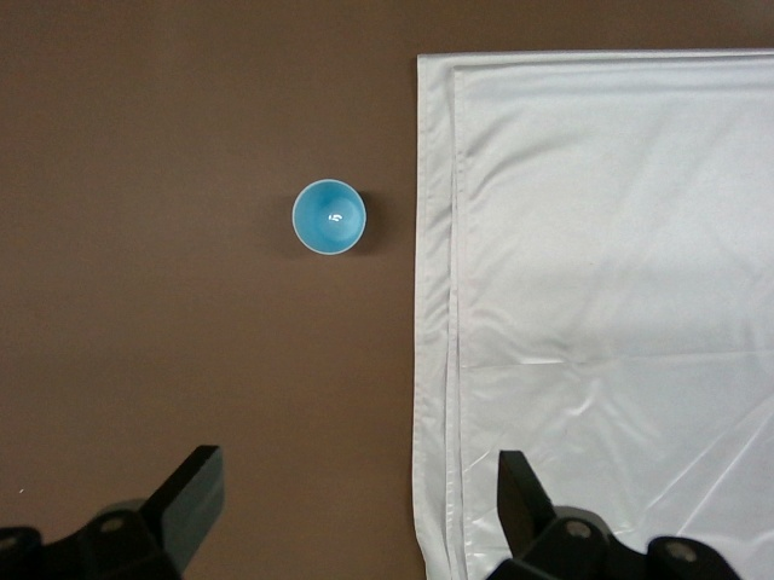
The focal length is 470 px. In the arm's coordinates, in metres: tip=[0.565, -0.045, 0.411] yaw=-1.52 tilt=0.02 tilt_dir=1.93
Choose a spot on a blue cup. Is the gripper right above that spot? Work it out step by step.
Blue cup: at (329, 210)
Going straight down, the gripper lands at: (390, 313)
Gap right in the image ≈ -0.071 m
Gap up in the image ≈ 0.127 m
Image right, in the arm's axes = (cos(yaw), sin(yaw)) = (cos(-1.52), sin(-1.52)) = (0.051, -0.999)
Image up, in the arm's axes = (-sin(yaw), cos(yaw)) = (0.999, 0.051)
Move = gap right * image right + gap up * image up = -0.071 * (0.051, -0.999) + 0.127 * (0.999, 0.051) = (0.123, 0.077) m
New position = tip + move = (0.565, -0.045) + (0.123, 0.077) = (0.688, 0.032) m
Length of the move = sqrt(0.123^2 + 0.077^2) = 0.145 m
Lined up (within 0.02 m)? 0.145 >= 0.02, so no
